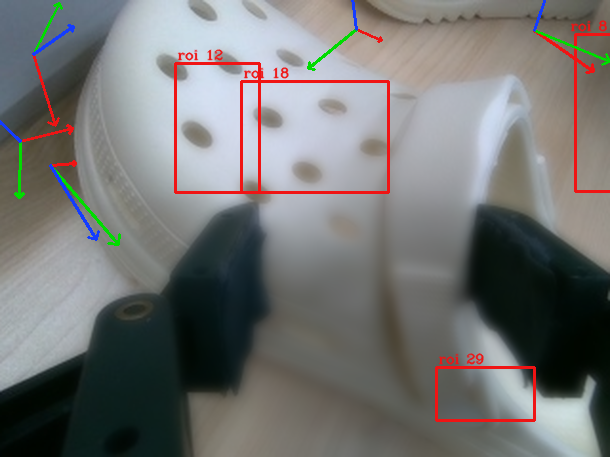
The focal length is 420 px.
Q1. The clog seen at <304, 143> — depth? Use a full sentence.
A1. The distance from the camera to the clog seen at <304, 143> is 12.2 centimeters.

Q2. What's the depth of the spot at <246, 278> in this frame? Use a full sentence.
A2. The range from the camera to the spot at <246, 278> is 8.8 centimeters.

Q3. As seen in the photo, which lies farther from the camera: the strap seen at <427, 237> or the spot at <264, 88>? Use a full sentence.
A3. Between the strap seen at <427, 237> and the spot at <264, 88>, the more distant from the lens is the spot at <264, 88>.

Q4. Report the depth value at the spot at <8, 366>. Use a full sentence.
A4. The spot at <8, 366> appears at a camera distance of 14.4 centimeters.

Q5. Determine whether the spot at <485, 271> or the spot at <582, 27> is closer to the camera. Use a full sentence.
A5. When the spot at <485, 271> and the spot at <582, 27> are compared by distance to the camera, the closer is the spot at <485, 271>.

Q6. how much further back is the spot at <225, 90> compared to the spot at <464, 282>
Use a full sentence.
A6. Taking the spot at <464, 282> as the reference, the spot at <225, 90> is farther away by 3.8 centimeters.

